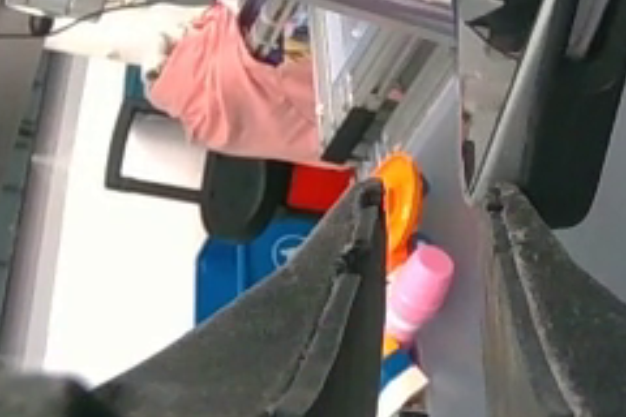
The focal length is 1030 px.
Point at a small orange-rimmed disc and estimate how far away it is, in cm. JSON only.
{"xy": [405, 188], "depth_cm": 89.1}
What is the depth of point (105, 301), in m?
2.51
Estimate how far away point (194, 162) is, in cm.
201.6
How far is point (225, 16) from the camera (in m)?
1.48
